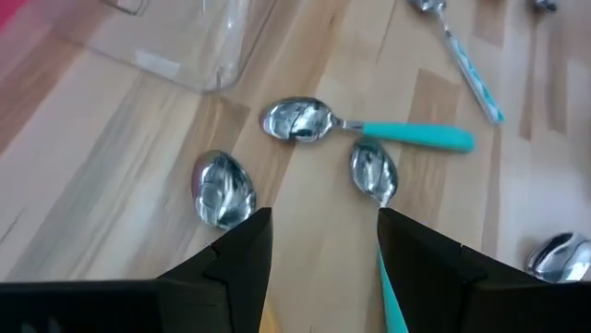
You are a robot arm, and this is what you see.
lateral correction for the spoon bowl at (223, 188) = left
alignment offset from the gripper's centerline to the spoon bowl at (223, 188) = 6.4 cm left, 2.9 cm down
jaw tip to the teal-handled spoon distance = 13.9 cm
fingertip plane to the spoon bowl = 9.7 cm
